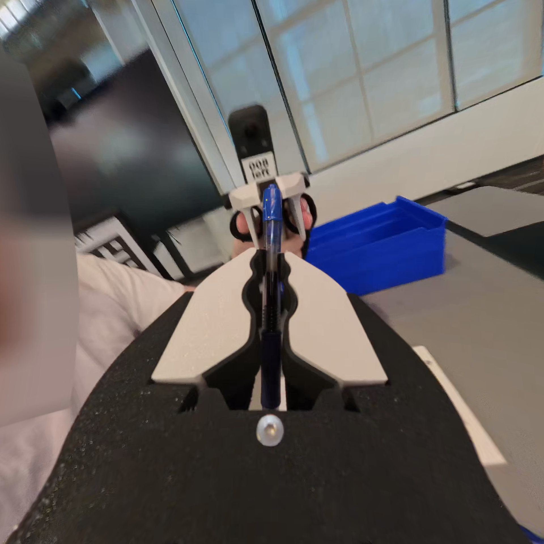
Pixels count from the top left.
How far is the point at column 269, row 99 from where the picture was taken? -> Roughly 2.47 m.
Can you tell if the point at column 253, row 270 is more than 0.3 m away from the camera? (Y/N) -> N
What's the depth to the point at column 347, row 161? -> It's roughly 2.59 m from the lens.
